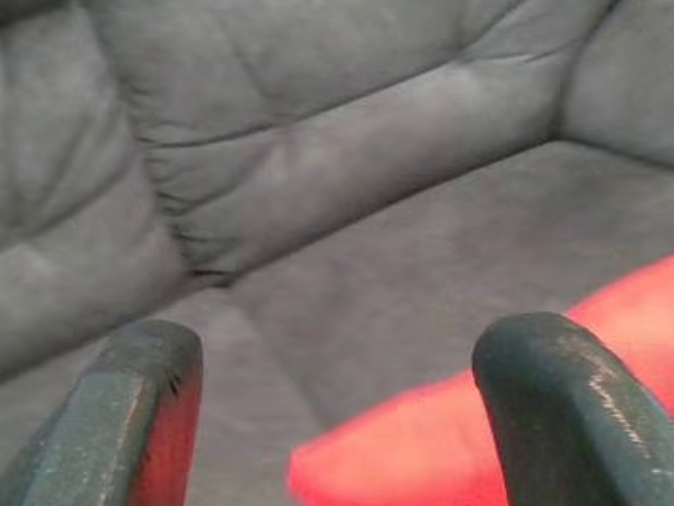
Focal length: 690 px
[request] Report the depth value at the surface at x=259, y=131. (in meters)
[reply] Around 0.744 m.
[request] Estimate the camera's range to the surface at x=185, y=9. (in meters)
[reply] I'd estimate 0.696 m.
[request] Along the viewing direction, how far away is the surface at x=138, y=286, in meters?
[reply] 0.710 m from the camera.
